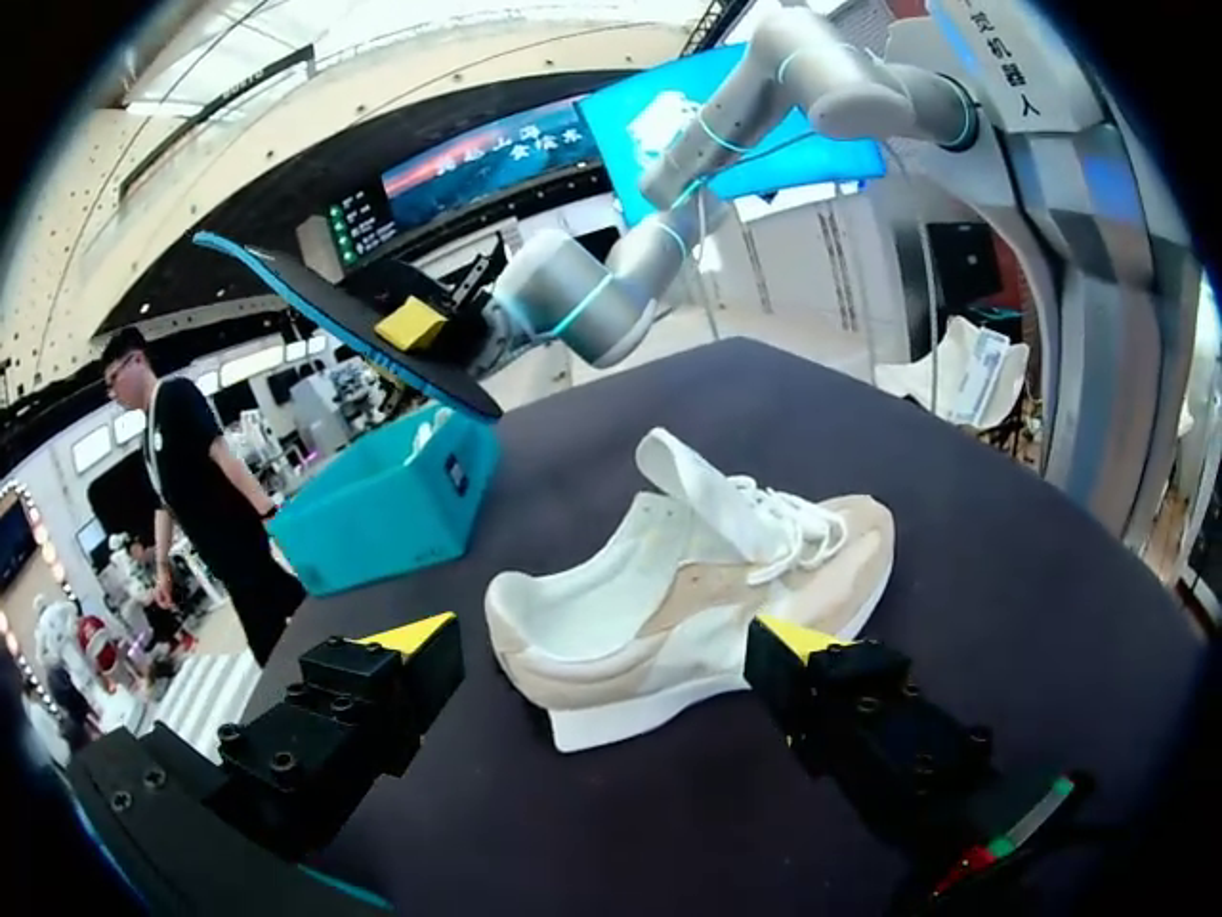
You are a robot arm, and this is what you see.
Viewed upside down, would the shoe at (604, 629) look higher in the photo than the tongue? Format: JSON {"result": "yes"}
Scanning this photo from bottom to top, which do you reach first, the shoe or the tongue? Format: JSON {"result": "the shoe"}
